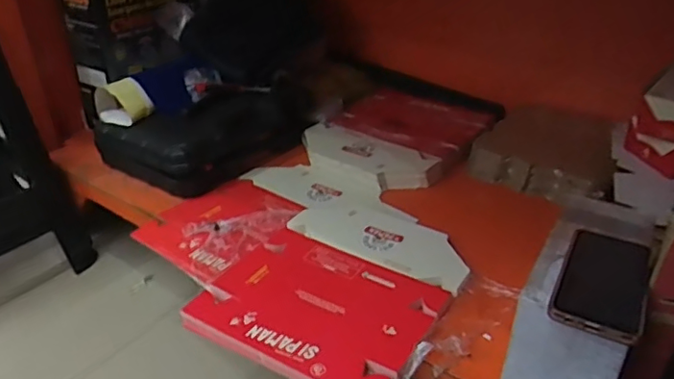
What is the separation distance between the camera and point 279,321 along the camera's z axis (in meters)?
0.729

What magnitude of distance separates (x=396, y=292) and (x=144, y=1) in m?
0.808

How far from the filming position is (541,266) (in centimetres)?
60.3

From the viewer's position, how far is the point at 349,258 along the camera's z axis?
2.778 ft

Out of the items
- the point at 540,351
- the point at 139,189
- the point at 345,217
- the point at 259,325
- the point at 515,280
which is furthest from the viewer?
the point at 139,189

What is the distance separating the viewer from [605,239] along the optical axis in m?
0.613

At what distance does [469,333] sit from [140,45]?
88.0 centimetres

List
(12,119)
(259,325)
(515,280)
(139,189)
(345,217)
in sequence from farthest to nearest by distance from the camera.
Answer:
1. (139,189)
2. (12,119)
3. (345,217)
4. (515,280)
5. (259,325)

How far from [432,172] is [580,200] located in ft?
1.174

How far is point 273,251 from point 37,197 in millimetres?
522

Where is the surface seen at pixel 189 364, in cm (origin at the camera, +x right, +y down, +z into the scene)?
(-22.7, 26.8, 89.1)

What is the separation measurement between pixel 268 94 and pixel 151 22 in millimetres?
292

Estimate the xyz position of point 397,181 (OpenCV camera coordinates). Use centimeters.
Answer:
(11.2, -1.5, 106.1)

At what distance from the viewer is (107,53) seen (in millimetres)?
1146

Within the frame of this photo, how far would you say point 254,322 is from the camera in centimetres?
73.0

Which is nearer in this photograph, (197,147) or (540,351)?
(540,351)

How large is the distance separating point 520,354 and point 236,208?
0.545 metres

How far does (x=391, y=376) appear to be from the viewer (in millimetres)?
655

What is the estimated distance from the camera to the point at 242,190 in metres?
1.054

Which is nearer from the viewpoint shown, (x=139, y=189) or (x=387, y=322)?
(x=387, y=322)

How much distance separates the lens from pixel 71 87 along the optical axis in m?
1.296

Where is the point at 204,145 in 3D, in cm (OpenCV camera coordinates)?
(-23.9, -7.8, 104.0)

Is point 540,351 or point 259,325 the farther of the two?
point 259,325
